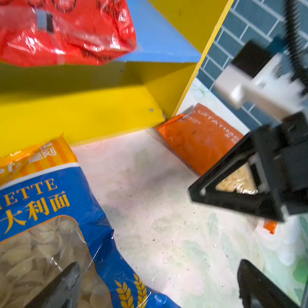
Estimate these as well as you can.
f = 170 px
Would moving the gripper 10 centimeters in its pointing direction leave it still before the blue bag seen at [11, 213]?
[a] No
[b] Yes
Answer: [a] No
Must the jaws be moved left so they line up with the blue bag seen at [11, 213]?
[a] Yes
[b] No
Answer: [a] Yes
